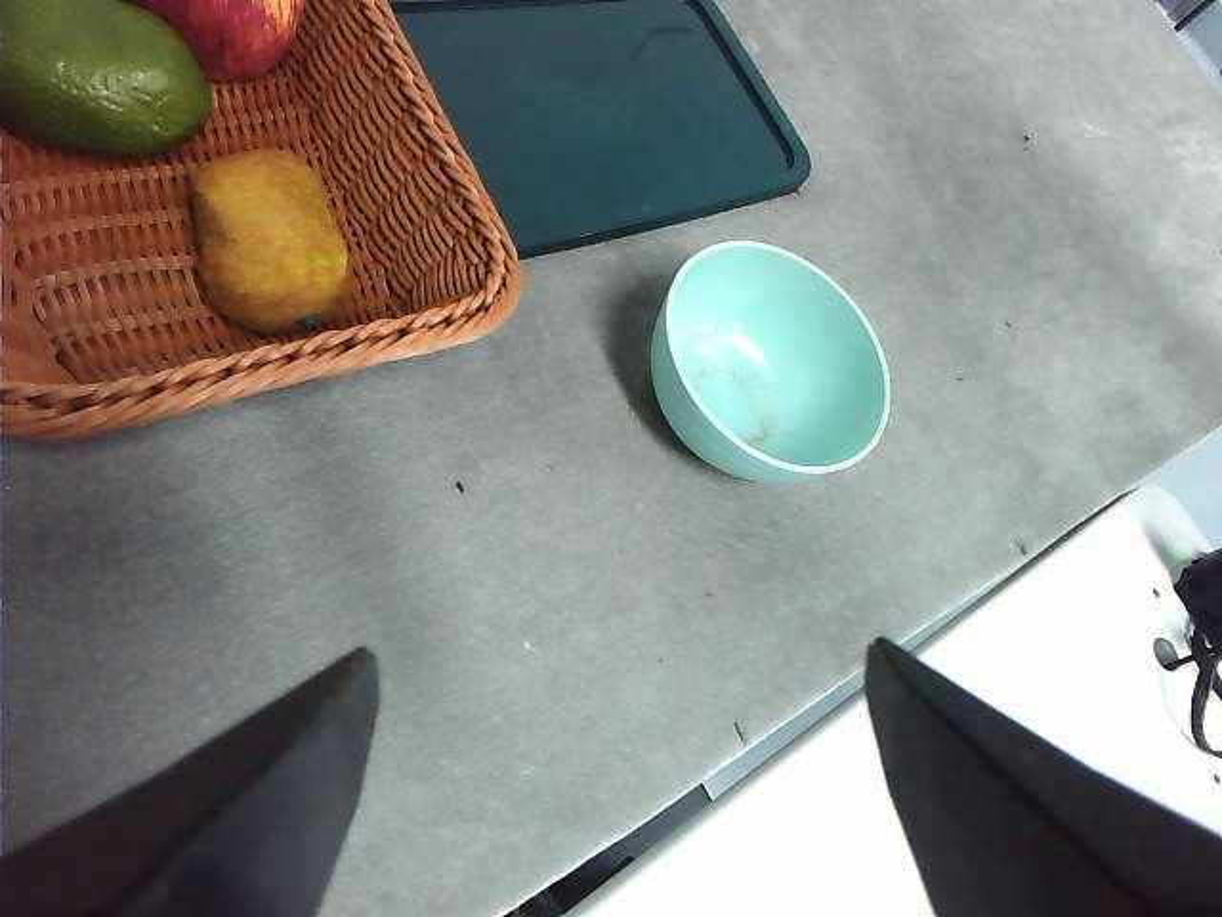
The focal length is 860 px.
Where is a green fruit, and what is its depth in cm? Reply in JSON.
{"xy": [96, 79], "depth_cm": 31.1}
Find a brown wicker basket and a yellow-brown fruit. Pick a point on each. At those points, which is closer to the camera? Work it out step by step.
Brown wicker basket: pixel (411, 182), depth ≈ 36.4 cm
Yellow-brown fruit: pixel (270, 237), depth ≈ 32.3 cm
Compare the depths: 32.3 < 36.4
Closer: yellow-brown fruit
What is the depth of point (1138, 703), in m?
0.480
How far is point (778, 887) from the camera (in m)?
0.356
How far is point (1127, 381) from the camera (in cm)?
60.5
